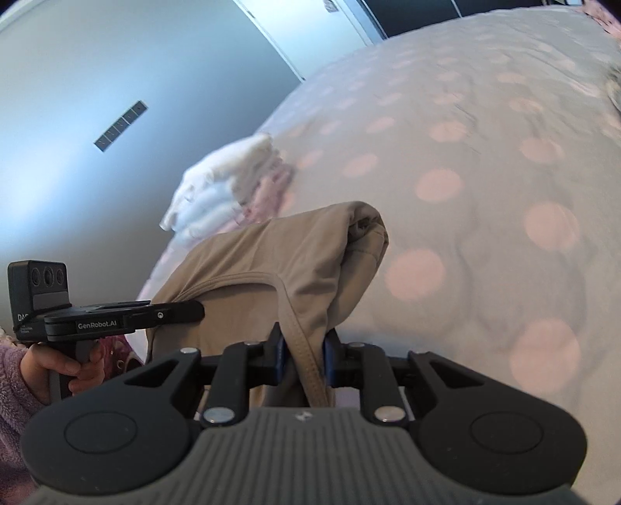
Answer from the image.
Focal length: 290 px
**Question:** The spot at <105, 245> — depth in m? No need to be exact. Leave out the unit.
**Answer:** 1.5

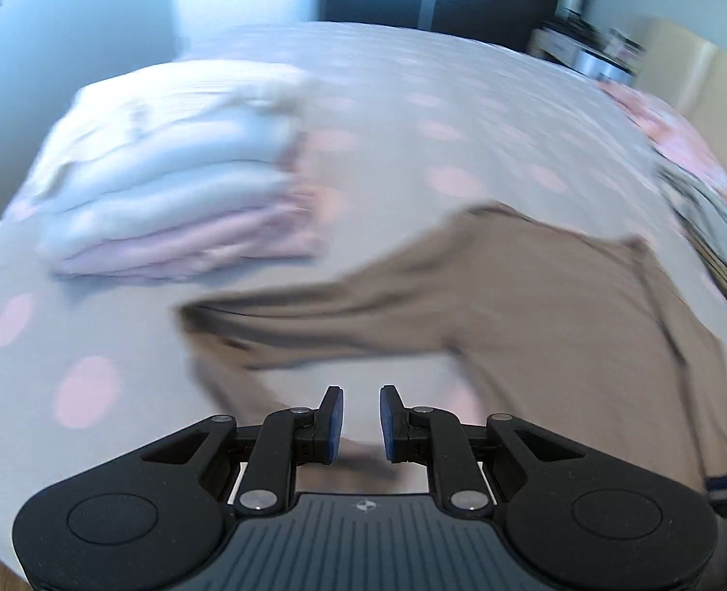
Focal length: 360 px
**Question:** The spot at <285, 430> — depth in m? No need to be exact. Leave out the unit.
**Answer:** 0.1

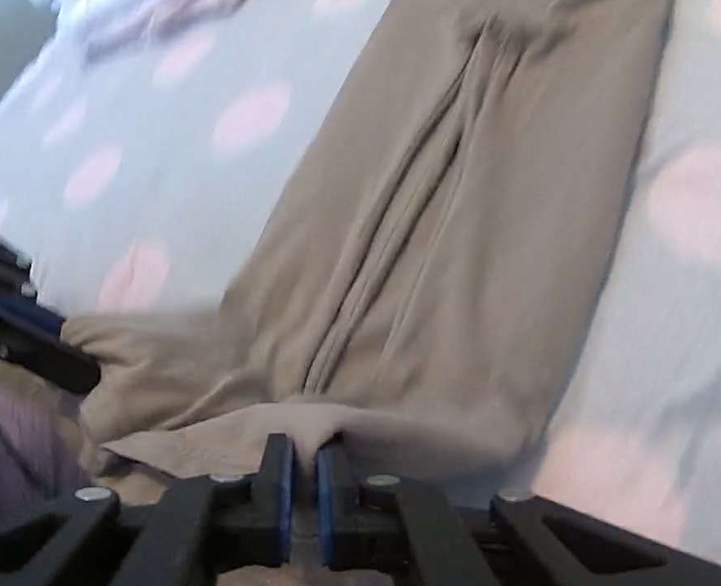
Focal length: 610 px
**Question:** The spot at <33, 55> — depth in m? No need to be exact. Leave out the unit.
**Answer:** 1.6

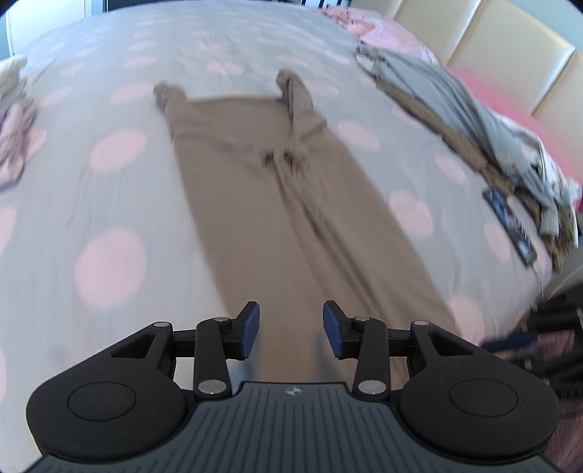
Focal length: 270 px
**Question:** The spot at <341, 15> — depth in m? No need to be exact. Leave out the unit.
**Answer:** 1.0

